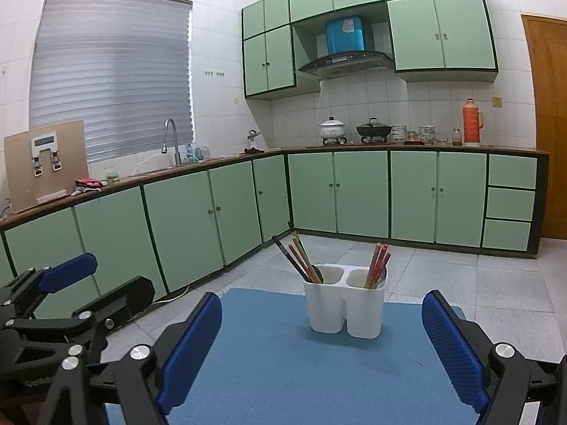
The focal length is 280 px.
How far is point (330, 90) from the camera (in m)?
2.571
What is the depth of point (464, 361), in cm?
8.2
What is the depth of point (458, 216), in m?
1.819
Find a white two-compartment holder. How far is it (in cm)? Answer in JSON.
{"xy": [343, 298], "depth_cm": 47.7}
